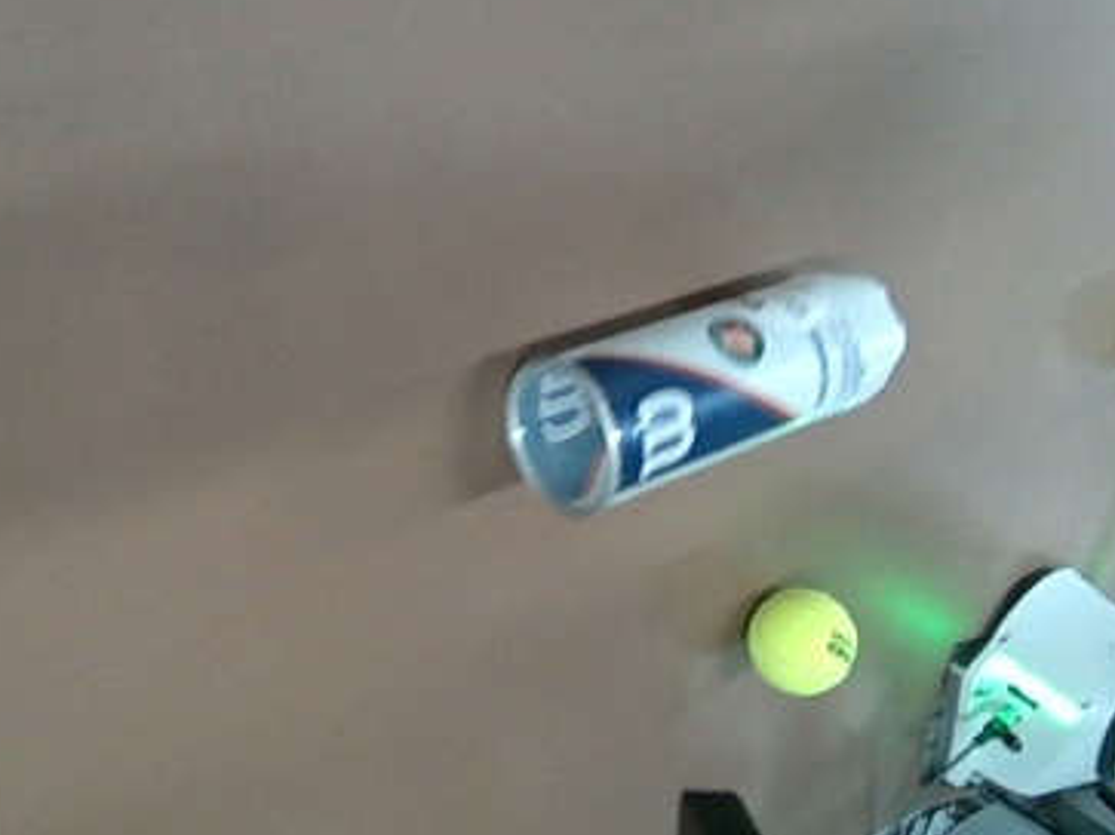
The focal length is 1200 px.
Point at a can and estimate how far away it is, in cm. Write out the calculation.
Pixel: (701, 397)
Edge pixels: (677, 312), (731, 455)
Size in pixels = √((731 − 677)² + (455 − 312)²) = 153 px
True size ≈ 7.4 cm
Distance = focal length × true size / size in pixels = 1200 × 7.4 / 153 = 58.0 cm
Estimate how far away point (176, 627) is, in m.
0.511
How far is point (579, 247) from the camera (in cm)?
55.5
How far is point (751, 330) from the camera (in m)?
0.584
